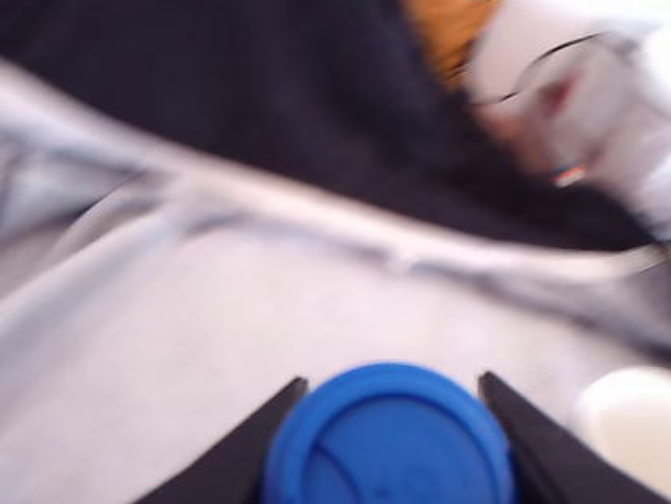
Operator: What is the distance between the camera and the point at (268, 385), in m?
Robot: 0.343
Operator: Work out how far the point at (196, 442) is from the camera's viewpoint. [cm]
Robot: 30.7
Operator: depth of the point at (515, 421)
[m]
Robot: 0.108
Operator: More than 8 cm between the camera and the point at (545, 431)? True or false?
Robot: True
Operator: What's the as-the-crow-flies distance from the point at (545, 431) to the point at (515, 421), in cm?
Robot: 0.5
